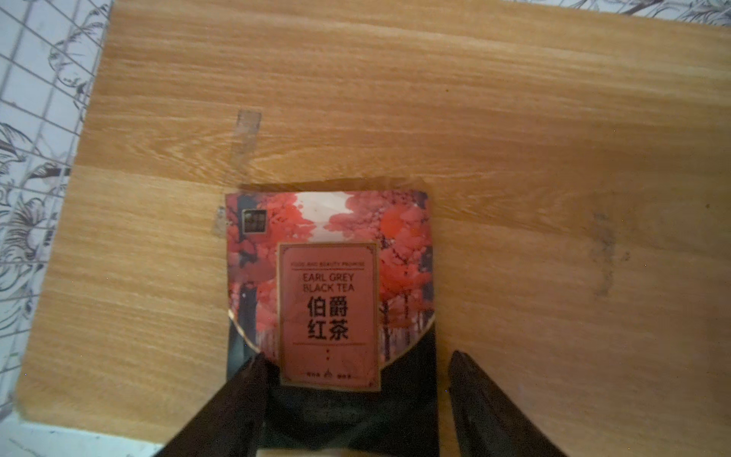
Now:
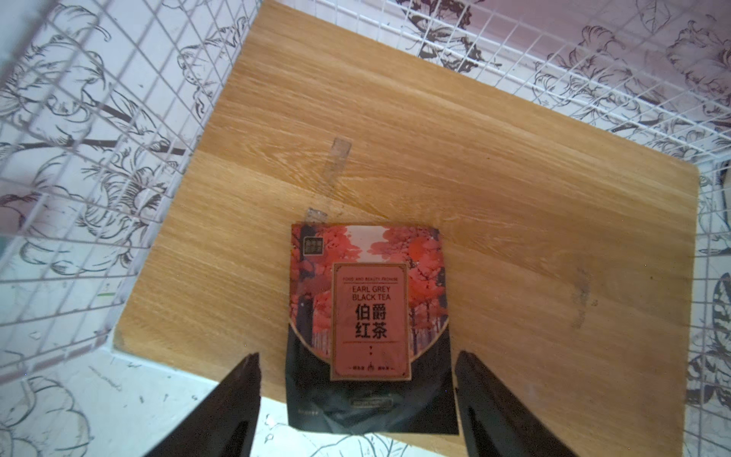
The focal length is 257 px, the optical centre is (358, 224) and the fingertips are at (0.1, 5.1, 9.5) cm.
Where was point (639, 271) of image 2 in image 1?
[687, 200]
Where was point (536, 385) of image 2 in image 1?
[553, 382]
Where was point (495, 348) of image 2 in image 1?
[488, 342]
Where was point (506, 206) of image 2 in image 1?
[480, 150]
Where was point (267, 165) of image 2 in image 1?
[160, 165]
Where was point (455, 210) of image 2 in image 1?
[410, 170]
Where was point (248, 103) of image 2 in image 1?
[127, 93]
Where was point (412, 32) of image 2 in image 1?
out of view
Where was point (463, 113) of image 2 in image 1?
[405, 38]
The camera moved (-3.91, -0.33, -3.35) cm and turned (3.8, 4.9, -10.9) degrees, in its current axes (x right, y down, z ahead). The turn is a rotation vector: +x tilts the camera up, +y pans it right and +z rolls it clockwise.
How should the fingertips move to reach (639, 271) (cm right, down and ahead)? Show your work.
In image 1: (687, 200)
Lens distortion: small
With the camera's turn undone = (687, 200) rotated by (-3.8, -4.9, 10.9) degrees = (633, 273)
Parallax in x = 633 - 639 = -6 px, too small to triangulate
Depth by eye ~ 15.0 cm
Right of the camera = (x - centre x) * depth / focal length = (639 - 358) * 15.0 / 257 = 16.4 cm
Down from the camera = (y - centre y) * depth / focal length = (271 - 224) * 15.0 / 257 = 2.7 cm
From the fingertips = (right, down, depth) - fingertips = (16.4, 2.7, 15.0) - (0.1, 5.1, 9.5) = (16.3, -2.4, 5.5) cm
Is that point where the fingertips would close? no
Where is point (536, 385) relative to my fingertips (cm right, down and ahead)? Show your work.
In image 1: (553, 382)
Lens distortion: small
With the camera's turn undone = (553, 382) rotated by (-3.8, -4.9, 10.9) degrees = (495, 429)
Parallax in y = 429 - 385 = 44 px
Pixels from centre = 429 - 224 = 205 px
Depth = (focal length * move down - pixels from centre * move ahead) / parallax = (257 * (-0.33) - 205 * (-3.35)) / 44 = (-84.81 - (-686.75)) / 44 = 601.94 / 44 = 13.7 cm
Right of the camera ~ 9.5 cm
Down from the camera ~ 8.0 cm
From the fingertips = (right, down, depth) - fingertips = (9.5, 8.0, 13.7) - (0.1, 5.1, 9.5) = (9.4, 2.9, 4.2) cm
Is that point where the fingertips would close? no
